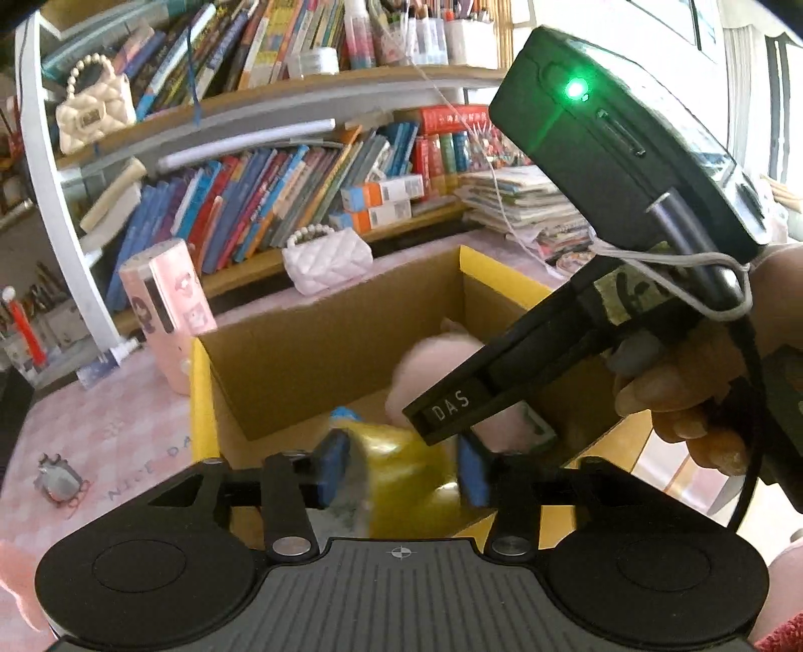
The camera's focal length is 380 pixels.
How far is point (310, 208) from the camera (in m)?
0.638
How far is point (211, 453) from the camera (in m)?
0.174
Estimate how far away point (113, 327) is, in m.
0.475
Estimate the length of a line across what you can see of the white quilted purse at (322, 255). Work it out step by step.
Real span ≈ 13.0 cm
Endpoints: (285, 269), (362, 240)
Span in pixels = sqrt((362 - 285)^2 + (269 - 240)^2) = 82 px
